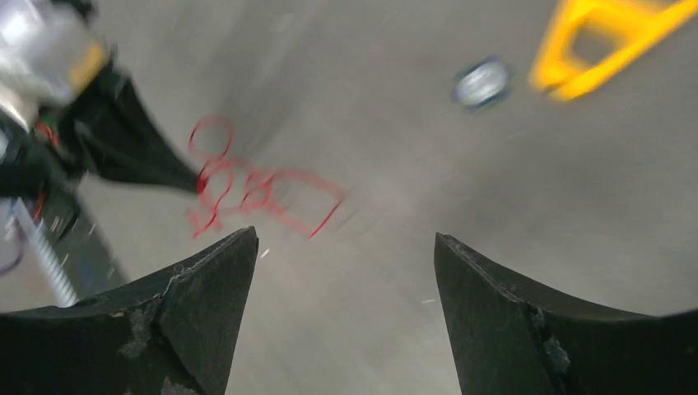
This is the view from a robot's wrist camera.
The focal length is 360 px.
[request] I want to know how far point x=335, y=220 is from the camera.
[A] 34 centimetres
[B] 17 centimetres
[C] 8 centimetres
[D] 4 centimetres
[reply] [A]
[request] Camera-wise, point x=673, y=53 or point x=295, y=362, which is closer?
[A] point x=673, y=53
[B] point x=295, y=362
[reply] [A]
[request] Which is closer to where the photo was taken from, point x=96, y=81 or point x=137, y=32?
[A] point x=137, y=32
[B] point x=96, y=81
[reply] [B]
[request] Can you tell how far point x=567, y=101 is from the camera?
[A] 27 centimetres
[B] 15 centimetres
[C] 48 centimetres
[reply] [A]
